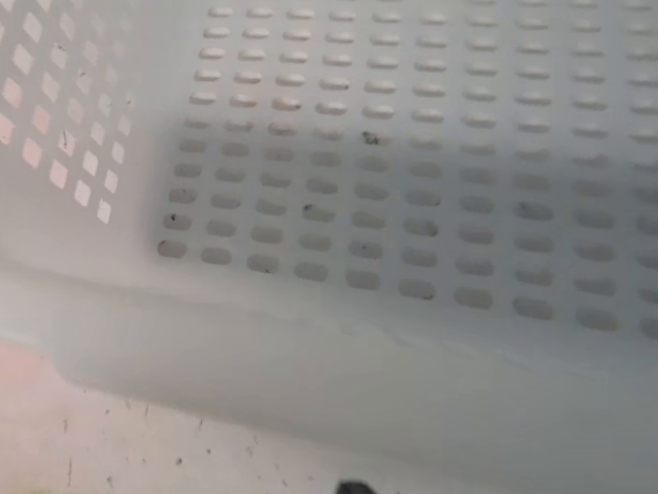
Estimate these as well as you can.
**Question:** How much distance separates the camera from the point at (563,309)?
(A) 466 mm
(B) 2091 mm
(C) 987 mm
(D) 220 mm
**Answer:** (D)

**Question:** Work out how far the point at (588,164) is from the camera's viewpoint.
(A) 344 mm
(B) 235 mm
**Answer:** (B)

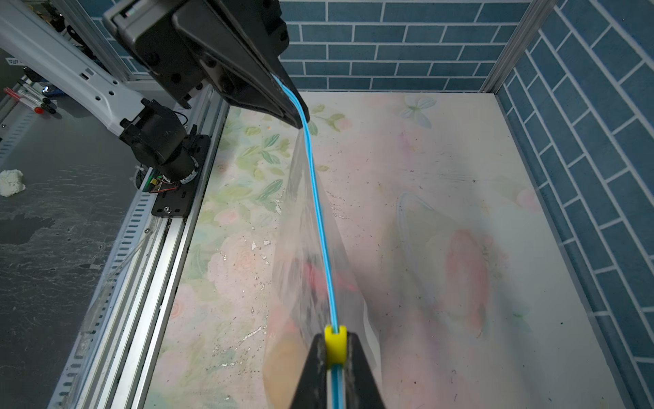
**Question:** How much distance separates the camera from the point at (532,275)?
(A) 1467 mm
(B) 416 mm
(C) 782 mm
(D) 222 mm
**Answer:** (B)

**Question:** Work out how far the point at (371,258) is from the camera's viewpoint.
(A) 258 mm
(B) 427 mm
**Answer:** (B)

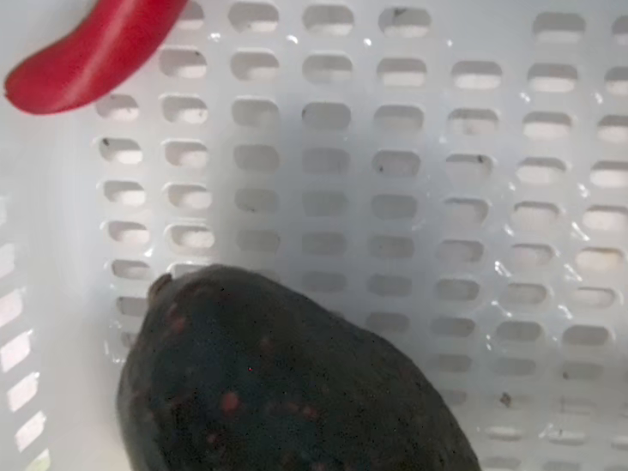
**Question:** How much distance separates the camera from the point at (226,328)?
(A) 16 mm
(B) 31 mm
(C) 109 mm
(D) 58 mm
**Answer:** (C)

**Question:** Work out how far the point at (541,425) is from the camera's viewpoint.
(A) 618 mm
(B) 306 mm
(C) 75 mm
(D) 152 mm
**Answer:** (D)

